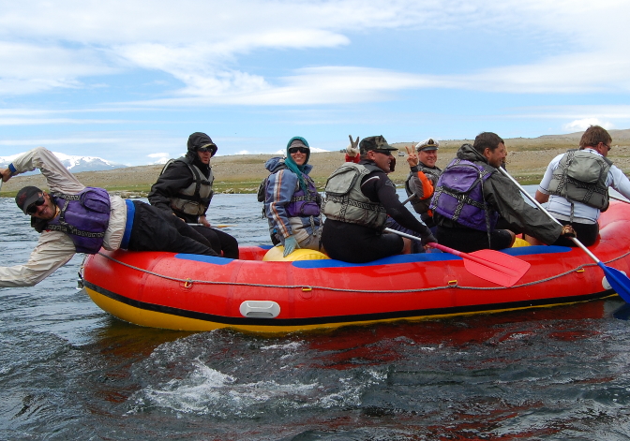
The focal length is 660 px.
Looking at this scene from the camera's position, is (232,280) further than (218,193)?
No

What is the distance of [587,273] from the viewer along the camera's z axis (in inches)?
291

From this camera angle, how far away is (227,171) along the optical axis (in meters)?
50.3

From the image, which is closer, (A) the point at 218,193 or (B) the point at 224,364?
(B) the point at 224,364

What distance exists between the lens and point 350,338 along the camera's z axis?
6410 mm

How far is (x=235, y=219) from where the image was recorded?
2068 centimetres

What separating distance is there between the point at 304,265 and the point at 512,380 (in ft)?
8.25

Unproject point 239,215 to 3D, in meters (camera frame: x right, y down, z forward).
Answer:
(-2.51, -0.16, 22.15)

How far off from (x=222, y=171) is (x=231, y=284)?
44.3 metres

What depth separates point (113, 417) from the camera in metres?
4.80

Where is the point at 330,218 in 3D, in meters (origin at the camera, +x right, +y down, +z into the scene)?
(0.17, -0.02, 6.88)

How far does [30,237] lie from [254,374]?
13.5 metres

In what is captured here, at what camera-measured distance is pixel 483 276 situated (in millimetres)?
6662

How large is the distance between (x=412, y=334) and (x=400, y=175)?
104 feet

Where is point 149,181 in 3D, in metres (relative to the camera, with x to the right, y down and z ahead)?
(-13.44, -3.21, 54.34)

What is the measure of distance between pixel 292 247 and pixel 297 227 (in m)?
0.27

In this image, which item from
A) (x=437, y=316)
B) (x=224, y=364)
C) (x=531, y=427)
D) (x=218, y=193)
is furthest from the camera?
(x=218, y=193)

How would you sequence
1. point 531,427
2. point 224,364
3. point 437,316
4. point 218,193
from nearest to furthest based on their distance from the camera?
point 531,427 < point 224,364 < point 437,316 < point 218,193

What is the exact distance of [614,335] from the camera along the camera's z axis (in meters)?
6.23

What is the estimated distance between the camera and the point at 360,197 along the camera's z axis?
21.8 ft

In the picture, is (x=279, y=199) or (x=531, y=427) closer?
(x=531, y=427)

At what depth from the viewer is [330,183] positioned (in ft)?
22.6

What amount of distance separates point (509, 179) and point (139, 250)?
405 centimetres
